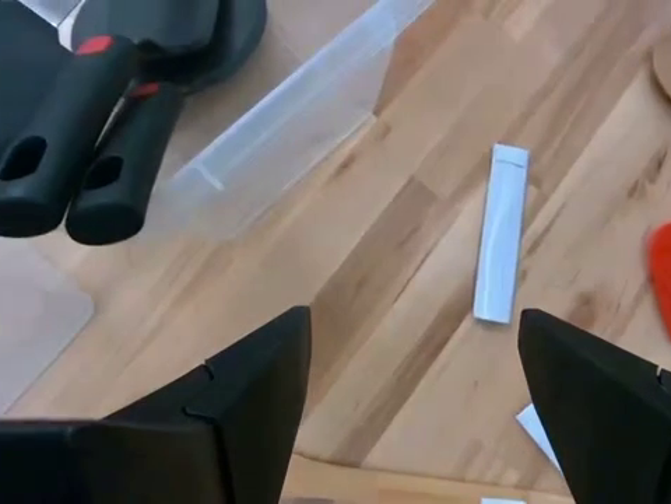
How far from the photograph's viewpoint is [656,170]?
1.066 ft

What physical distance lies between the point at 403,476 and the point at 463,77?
0.937 ft

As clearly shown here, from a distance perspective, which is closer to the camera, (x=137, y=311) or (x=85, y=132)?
(x=85, y=132)

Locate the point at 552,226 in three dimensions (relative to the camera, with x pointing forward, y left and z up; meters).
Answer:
(0.316, -0.158, 0.019)

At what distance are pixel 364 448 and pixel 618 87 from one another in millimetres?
330

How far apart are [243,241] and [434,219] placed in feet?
0.44

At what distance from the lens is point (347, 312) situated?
1.002 ft

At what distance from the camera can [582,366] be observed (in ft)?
0.25

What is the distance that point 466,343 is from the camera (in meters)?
0.30

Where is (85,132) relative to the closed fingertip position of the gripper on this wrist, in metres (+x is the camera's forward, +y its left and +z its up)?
(0.050, 0.102, 0.060)

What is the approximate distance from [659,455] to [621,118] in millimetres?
352

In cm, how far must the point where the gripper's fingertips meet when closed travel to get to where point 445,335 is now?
20.5

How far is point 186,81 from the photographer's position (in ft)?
0.94

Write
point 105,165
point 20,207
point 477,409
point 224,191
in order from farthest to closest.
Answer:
point 477,409, point 224,191, point 105,165, point 20,207

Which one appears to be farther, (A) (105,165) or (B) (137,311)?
(B) (137,311)

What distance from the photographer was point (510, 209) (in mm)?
316

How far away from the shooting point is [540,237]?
0.32 m

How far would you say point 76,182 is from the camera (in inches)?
5.76

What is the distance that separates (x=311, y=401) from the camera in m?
0.29

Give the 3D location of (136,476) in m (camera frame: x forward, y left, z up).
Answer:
(0.043, 0.018, -0.021)

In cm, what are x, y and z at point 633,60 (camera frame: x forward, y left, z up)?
(34.0, -23.8, 15.3)

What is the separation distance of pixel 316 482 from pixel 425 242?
0.561ft

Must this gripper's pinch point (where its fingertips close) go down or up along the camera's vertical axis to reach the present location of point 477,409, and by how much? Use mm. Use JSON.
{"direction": "down", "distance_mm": 85}

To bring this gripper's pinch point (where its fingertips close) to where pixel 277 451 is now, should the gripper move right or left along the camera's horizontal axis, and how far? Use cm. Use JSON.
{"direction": "left", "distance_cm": 3.0}

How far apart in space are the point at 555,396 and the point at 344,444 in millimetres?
230

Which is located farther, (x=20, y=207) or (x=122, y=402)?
(x=122, y=402)

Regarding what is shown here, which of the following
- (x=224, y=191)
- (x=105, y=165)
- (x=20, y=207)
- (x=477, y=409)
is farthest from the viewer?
(x=477, y=409)
